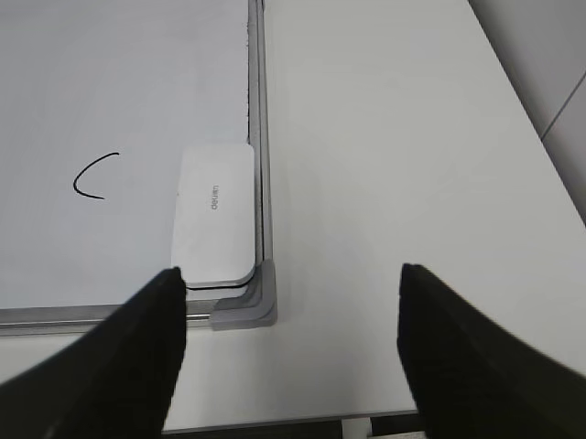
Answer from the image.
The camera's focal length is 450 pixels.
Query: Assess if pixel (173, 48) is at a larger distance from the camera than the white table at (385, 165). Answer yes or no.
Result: Yes
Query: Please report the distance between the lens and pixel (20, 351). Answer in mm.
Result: Maybe 321 mm.
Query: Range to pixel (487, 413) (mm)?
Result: Roughly 70 mm.
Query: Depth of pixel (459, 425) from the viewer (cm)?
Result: Estimated at 8.2 cm.
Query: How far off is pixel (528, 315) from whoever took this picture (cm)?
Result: Depth: 34.0 cm.
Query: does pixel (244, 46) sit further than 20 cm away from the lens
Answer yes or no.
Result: Yes
